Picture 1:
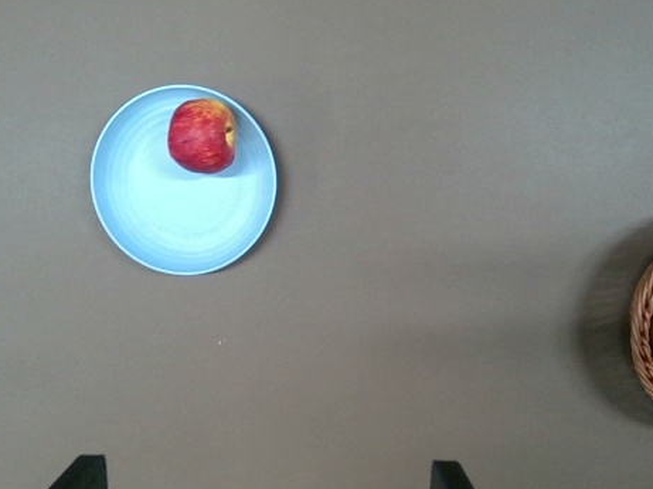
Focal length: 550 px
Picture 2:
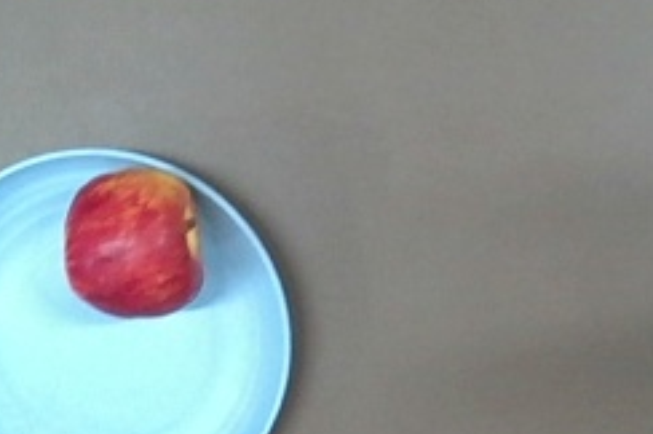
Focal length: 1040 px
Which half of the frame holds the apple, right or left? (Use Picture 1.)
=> left
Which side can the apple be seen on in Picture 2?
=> left
